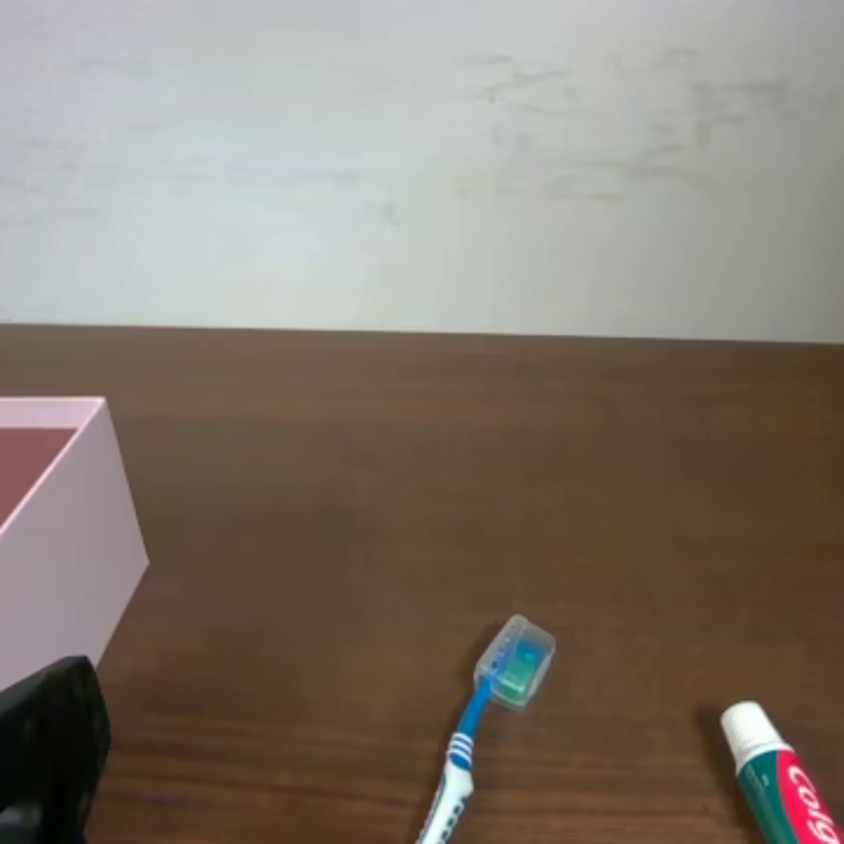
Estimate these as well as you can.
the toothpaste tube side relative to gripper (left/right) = Right.
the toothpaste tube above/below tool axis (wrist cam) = Down 145 millimeters.
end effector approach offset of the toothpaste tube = 99 millimeters.
